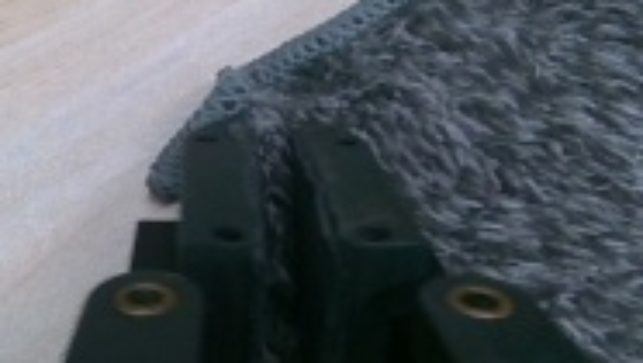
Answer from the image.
What depth does the camera see the point at column 274, row 188 at?
A: 32.0 cm
B: 9.9 cm
C: 17.8 cm

B

Check: the point at column 433, row 330 nearer than 3.2 cm to camera?
A: Yes
B: No

B

How much further from the lens than the point at column 350, row 271 is the point at column 36, row 12?
A: 22.4 cm
B: 10.3 cm
C: 4.7 cm

C

How far does the camera sit from the point at column 167, row 1?
A: 8.4 cm
B: 5.5 cm
C: 12.9 cm

C

I need to know if the point at column 257, row 129 is closer than 22 cm to the camera.
A: No
B: Yes

B

For the log: distance between the point at column 433, row 330 and the point at column 274, row 188?
A: 15.4 cm
B: 7.4 cm
C: 32.1 cm
D: 3.5 cm

D

